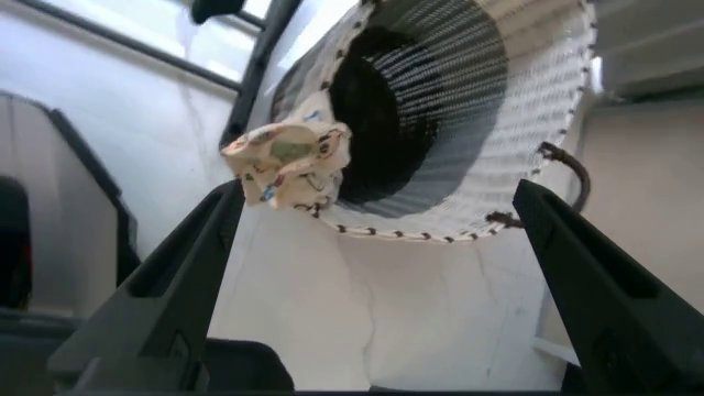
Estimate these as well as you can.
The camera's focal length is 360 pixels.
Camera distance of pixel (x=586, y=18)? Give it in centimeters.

53.4 centimetres.

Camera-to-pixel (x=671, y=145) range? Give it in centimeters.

98.5 centimetres.

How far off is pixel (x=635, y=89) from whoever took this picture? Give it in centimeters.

110.1 centimetres.

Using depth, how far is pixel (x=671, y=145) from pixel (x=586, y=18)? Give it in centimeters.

71.0 centimetres.

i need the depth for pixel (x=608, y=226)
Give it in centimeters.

106.6 centimetres.

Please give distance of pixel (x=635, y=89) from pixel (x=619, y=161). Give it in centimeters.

23.5 centimetres.

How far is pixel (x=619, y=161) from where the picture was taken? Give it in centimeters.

108.0 centimetres.

